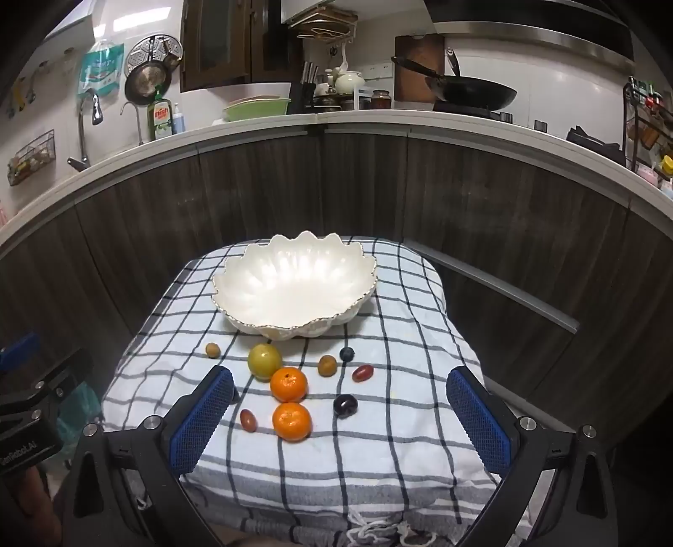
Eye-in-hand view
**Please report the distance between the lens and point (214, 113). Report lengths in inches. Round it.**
I'd estimate 37 in.

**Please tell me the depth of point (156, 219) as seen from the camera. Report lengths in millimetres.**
581 mm from the camera.

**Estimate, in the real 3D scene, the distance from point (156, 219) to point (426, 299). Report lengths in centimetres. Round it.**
72 cm or so.

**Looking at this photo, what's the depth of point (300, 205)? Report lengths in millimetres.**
930 mm, roughly.

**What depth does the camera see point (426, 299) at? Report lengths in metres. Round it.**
Looks like 0.45 m.

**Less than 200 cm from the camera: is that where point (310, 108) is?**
Yes

